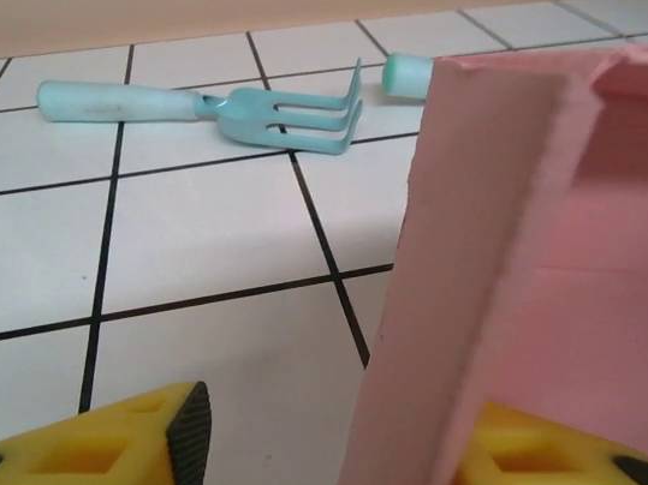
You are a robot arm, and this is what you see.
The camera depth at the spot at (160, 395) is 8 cm.
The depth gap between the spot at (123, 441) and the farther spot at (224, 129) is 20 cm.
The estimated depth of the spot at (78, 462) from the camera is 7 cm.
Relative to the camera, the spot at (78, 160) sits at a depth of 27 cm.
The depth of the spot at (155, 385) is 17 cm.
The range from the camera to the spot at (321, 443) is 15 cm.
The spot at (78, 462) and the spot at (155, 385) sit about 10 cm from each other.
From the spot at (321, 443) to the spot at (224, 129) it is 19 cm.
